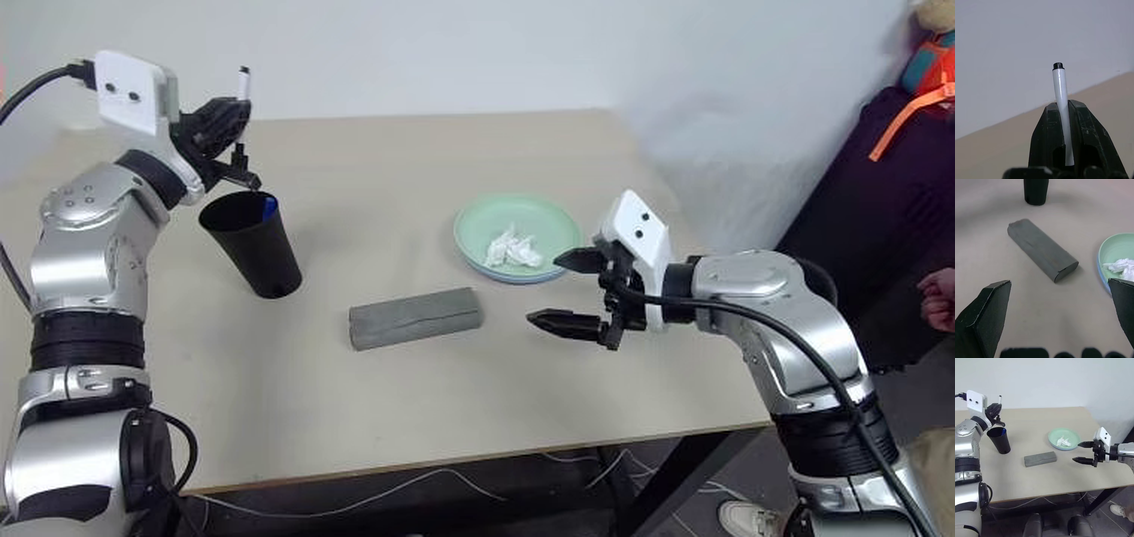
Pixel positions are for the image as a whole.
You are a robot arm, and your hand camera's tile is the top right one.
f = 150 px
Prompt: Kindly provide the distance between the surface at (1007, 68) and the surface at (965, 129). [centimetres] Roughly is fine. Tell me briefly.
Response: Measured point to point, the surface at (1007, 68) and the surface at (965, 129) are 28 cm apart.

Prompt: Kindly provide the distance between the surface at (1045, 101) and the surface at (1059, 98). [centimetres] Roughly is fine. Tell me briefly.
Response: Measured point to point, the surface at (1045, 101) and the surface at (1059, 98) are 54 cm apart.

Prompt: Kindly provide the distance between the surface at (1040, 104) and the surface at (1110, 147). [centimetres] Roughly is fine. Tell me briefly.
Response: Measured point to point, the surface at (1040, 104) and the surface at (1110, 147) are 57 cm apart.

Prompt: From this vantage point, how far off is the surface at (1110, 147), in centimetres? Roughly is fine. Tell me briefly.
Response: The surface at (1110, 147) is at a depth of 6 cm.

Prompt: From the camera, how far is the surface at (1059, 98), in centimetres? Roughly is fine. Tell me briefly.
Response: The surface at (1059, 98) is at a depth of 9 cm.

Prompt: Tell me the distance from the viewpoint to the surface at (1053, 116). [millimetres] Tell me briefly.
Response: The distance from the camera to the surface at (1053, 116) is 75 mm.

